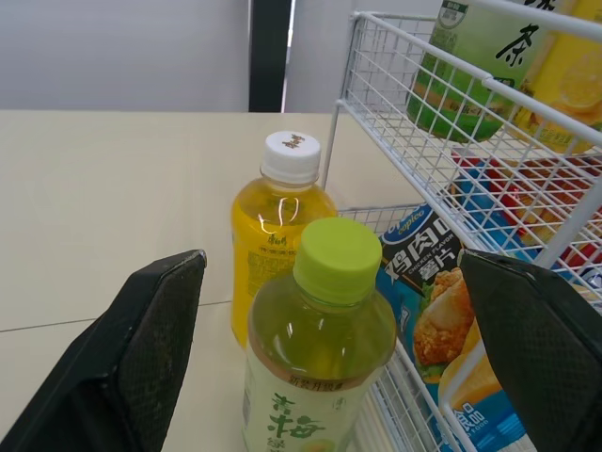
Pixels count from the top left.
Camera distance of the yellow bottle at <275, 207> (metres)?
0.20 m.
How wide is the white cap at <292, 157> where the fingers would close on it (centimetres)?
3 cm.
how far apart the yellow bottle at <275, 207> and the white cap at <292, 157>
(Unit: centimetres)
3 cm.
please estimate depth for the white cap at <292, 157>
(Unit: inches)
7 in.
